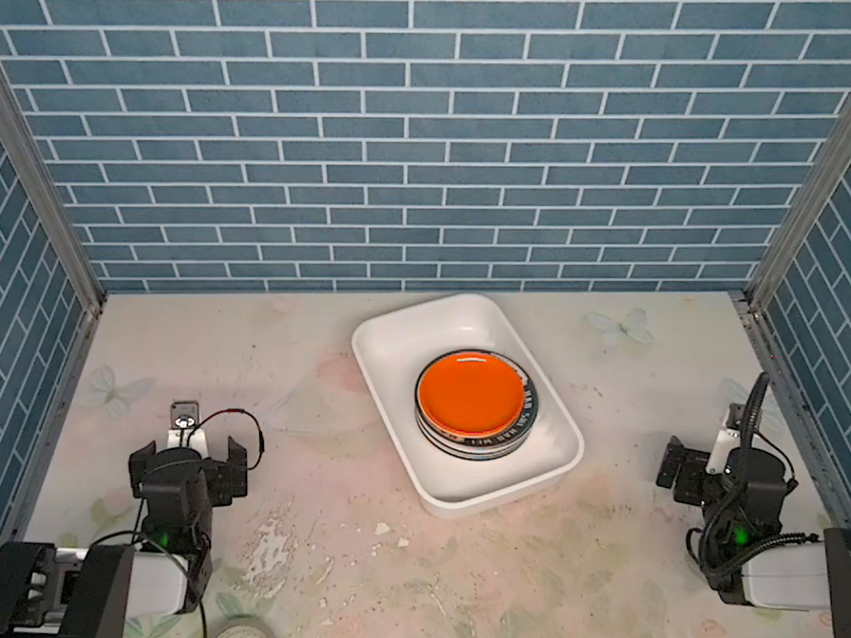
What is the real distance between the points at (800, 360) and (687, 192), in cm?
34.4
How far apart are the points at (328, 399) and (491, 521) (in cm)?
32.3
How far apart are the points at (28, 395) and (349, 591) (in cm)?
59.2
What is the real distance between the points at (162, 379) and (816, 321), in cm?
105.8
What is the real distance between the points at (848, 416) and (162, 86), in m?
1.105
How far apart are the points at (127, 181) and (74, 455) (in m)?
0.434
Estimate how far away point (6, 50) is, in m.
0.950
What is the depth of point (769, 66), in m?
0.962
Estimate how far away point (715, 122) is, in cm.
102.6
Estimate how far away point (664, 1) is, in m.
0.897
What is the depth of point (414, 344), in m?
1.153
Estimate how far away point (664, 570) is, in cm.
93.0
